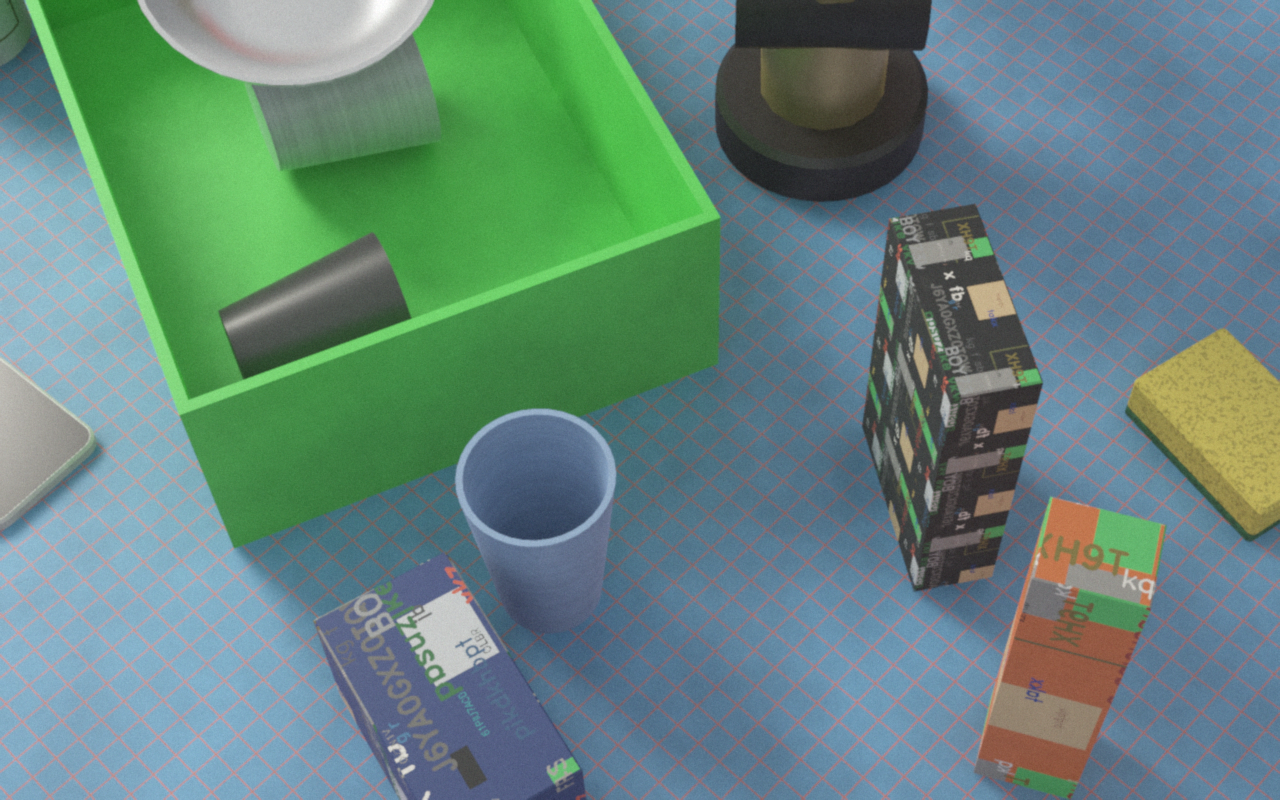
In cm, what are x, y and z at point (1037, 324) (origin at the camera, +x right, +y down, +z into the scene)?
(20.6, -3.9, 101.3)

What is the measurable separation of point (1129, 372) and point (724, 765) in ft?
0.978

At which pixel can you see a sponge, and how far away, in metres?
(1217, 427), 0.941 metres

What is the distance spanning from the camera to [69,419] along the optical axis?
0.985m

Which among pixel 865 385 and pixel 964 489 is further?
pixel 865 385

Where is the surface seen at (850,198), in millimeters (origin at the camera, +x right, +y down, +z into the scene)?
(114, -109, 1056)

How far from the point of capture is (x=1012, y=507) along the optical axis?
3.127 ft

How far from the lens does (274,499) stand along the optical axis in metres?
0.933

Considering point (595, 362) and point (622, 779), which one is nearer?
point (622, 779)

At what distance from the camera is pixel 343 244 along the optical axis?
3.442 ft

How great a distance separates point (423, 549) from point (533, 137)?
263mm

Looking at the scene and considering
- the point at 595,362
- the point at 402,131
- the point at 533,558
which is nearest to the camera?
the point at 533,558

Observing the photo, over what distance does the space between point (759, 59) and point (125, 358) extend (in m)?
0.376

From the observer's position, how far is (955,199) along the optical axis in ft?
3.475

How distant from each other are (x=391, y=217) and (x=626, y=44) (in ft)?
0.589

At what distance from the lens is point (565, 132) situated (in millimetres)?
1088

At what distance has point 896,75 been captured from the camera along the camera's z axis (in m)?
1.063

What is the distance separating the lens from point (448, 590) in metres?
0.850
